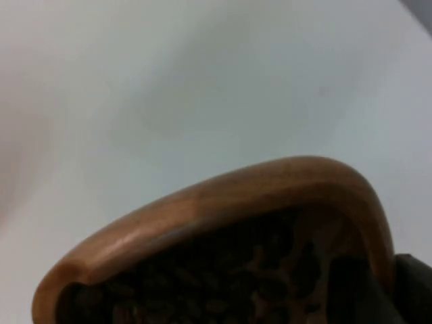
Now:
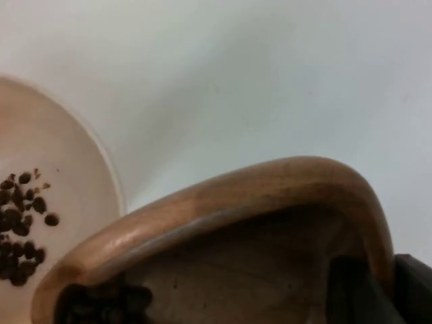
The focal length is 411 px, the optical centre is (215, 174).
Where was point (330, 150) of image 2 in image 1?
[247, 153]
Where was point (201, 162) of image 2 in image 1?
[99, 172]
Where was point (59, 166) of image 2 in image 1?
out of view
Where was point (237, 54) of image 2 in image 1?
[138, 48]
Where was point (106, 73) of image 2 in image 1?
out of view
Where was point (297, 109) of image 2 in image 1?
[209, 110]
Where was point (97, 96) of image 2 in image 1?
out of view
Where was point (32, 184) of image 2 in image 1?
out of view
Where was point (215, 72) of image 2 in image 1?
[112, 69]
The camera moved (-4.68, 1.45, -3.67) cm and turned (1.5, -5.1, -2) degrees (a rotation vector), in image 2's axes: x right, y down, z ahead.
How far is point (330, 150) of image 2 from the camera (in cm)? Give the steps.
In image 1: (247, 153)
Lens distortion: small
With the camera's turn undone = (247, 153) rotated by (-1.5, 5.1, 2) degrees = (285, 165)
Disparity in x = 285 − 330 = -45 px
Pixels from centre = 285 − 215 = 70 px
Depth = (focal length × move right − pixels from centre × move ahead) / disparity = (411 × (-4.68) − 70 × (-3.67)) / (-45) = (-1923.48 − (-256.9)) / (-45) = -1666.58 / (-45) = 37.0 cm
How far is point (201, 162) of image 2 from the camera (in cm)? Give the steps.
In image 1: (99, 172)
Lens distortion: small
With the camera's turn undone = (99, 172) rotated by (-1.5, 5.1, 2) degrees = (138, 179)
Disparity in x = 138 − 201 = -63 px
Pixels from centre = 138 − 215 = -77 px
Depth = (focal length × move right − pixels from centre × move ahead) / disparity = (411 × (-4.68) − (-77) × (-3.67)) / (-63) = (-1923.48 − 282.59) / (-63) = -2206.07 / (-63) = 35.0 cm
